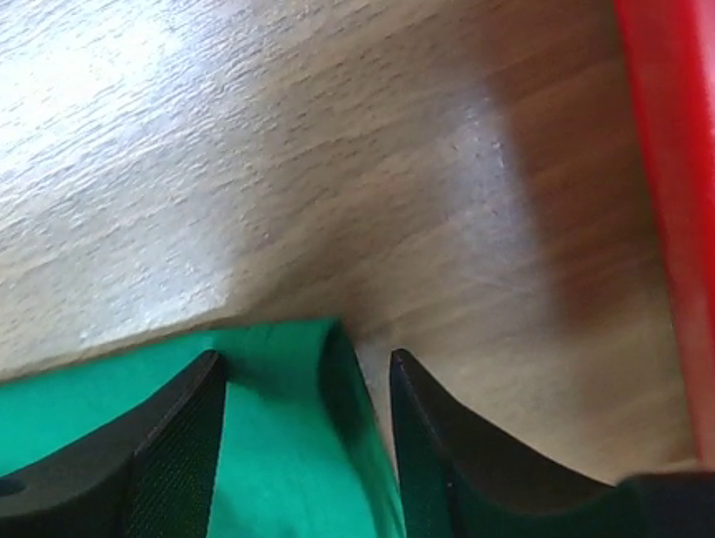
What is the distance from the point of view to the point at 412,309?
0.492 feet

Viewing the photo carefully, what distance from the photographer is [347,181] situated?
137mm

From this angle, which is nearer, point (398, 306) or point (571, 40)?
point (571, 40)

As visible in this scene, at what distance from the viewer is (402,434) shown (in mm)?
120

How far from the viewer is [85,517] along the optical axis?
0.210 feet

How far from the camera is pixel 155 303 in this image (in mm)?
150

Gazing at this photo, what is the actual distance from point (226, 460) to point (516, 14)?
123 mm

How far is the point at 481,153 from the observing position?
13.4 cm

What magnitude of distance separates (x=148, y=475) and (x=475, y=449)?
0.04m

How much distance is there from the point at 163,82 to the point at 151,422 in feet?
0.22

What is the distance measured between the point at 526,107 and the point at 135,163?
8.1 centimetres

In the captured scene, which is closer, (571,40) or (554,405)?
(571,40)

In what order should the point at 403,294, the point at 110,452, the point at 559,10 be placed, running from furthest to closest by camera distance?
the point at 403,294, the point at 559,10, the point at 110,452

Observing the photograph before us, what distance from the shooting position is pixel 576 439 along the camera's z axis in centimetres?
16.5

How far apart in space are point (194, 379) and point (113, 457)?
0.04 metres

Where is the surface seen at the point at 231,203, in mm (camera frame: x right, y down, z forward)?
(-27, -14, 140)

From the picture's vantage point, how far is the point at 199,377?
12.5cm

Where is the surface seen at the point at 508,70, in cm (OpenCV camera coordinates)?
(2.9, -3.8, 12.7)

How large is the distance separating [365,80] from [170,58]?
0.04 metres

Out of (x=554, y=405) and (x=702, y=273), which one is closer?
(x=702, y=273)

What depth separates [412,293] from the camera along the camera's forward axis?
5.83 inches

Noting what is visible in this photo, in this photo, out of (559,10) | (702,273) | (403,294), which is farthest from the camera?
(403,294)

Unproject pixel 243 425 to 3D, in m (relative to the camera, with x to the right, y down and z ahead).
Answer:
(-0.029, 0.039, 0.162)
